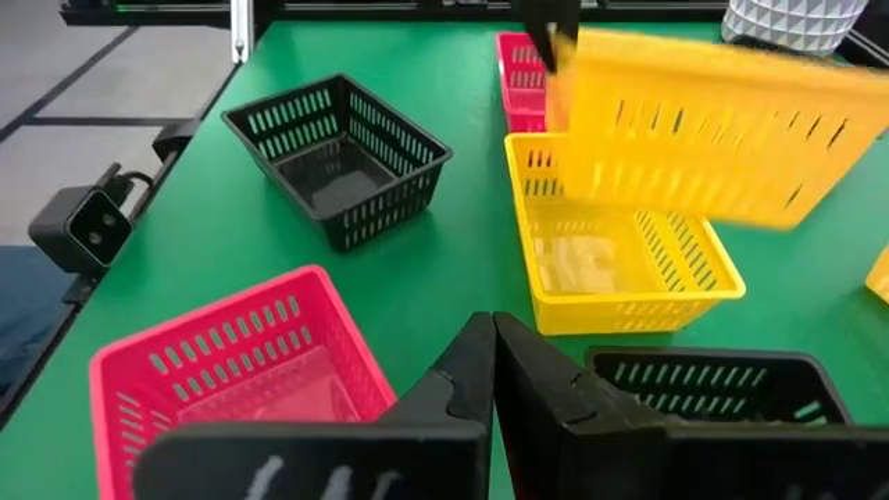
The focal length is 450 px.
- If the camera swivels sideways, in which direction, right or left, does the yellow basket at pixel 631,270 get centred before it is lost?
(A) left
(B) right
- B
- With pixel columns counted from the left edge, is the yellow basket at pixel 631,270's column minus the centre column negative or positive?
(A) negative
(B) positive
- B
